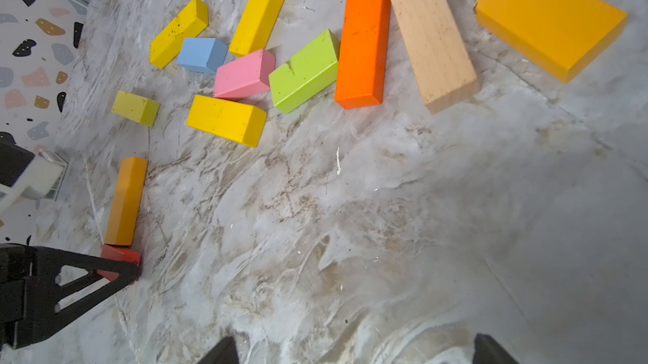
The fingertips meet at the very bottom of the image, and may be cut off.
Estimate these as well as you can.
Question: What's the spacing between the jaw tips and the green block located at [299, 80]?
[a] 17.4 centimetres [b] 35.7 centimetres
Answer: [a] 17.4 centimetres

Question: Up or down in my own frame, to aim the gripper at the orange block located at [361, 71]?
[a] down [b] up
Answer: [b] up

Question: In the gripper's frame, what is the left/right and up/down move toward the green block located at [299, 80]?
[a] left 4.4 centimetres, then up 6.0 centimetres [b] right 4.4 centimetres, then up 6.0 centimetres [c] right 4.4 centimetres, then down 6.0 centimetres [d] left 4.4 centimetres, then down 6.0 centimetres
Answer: [a] left 4.4 centimetres, then up 6.0 centimetres

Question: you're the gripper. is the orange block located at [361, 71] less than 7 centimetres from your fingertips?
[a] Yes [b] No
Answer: [b] No

